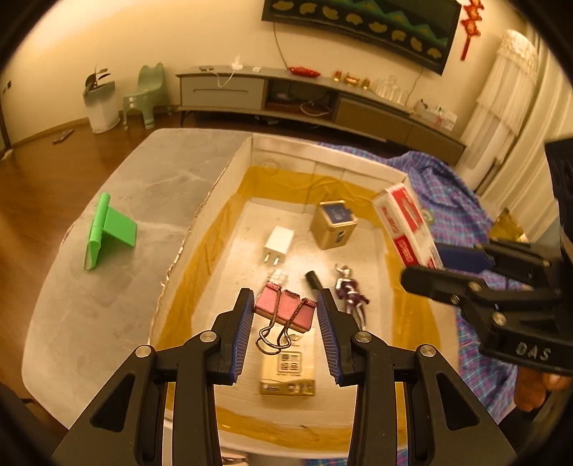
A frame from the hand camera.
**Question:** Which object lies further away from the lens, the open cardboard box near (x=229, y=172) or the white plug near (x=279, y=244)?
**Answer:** Between the open cardboard box near (x=229, y=172) and the white plug near (x=279, y=244), the more distant from the lens is the white plug.

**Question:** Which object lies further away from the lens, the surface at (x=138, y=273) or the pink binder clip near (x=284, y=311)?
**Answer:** Between the surface at (x=138, y=273) and the pink binder clip near (x=284, y=311), the more distant from the lens is the surface at (x=138, y=273).

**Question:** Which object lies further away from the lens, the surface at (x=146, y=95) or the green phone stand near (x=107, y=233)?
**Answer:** Between the surface at (x=146, y=95) and the green phone stand near (x=107, y=233), the more distant from the lens is the surface at (x=146, y=95).

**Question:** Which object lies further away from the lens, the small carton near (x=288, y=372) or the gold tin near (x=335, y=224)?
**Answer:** Between the small carton near (x=288, y=372) and the gold tin near (x=335, y=224), the more distant from the lens is the gold tin.

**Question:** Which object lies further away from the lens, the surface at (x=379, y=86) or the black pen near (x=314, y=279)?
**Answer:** Between the surface at (x=379, y=86) and the black pen near (x=314, y=279), the more distant from the lens is the surface at (x=379, y=86).

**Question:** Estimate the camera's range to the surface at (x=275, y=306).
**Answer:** The distance between the lens and the surface at (x=275, y=306) is 113 mm.

